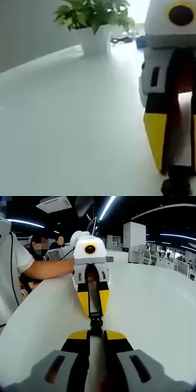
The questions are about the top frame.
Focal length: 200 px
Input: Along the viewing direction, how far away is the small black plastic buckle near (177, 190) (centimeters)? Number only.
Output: 11.7
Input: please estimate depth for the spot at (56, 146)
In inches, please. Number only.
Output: 9.2
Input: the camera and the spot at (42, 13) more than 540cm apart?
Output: no
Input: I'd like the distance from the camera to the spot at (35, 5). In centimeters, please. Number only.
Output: 228.0
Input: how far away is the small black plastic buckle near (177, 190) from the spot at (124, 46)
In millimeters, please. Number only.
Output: 1001
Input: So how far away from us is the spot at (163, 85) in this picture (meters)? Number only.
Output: 0.181
